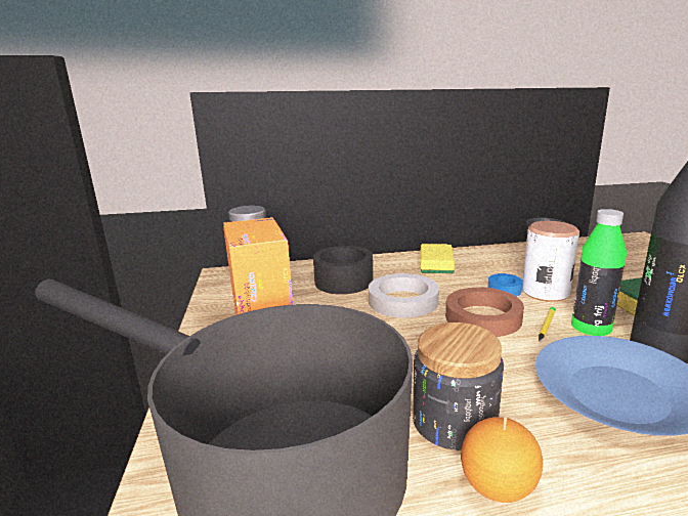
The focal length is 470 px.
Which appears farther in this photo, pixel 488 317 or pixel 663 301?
pixel 488 317

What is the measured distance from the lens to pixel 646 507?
35.9cm

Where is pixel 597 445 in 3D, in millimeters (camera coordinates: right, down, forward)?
(237, 176, 423)

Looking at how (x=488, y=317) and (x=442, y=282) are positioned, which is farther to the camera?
(x=442, y=282)

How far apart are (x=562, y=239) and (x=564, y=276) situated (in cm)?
6.2

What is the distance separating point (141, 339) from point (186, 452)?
0.15 meters

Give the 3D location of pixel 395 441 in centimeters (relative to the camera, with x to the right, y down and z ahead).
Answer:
(3.8, 13.3, 33.9)

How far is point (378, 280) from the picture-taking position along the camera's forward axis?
74.8 cm

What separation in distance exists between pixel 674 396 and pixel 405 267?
1.538ft

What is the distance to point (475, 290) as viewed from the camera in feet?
2.29

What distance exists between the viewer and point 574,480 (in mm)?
388

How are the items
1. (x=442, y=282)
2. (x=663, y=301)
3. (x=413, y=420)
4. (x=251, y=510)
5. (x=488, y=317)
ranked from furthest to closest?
(x=442, y=282) > (x=488, y=317) > (x=663, y=301) > (x=413, y=420) > (x=251, y=510)

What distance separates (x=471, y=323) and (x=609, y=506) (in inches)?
11.08

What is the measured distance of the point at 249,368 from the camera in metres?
0.48

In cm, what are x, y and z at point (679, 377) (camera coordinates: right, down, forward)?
(36.7, 13.1, 48.7)

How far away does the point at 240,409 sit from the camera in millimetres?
482

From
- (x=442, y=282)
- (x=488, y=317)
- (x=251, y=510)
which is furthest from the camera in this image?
(x=442, y=282)

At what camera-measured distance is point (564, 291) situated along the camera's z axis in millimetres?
693

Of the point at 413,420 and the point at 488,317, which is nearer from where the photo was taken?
the point at 413,420

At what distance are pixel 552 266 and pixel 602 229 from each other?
121 millimetres

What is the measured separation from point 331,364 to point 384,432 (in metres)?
0.17

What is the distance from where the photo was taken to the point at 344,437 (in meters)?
0.30

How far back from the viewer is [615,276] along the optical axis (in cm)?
57.2
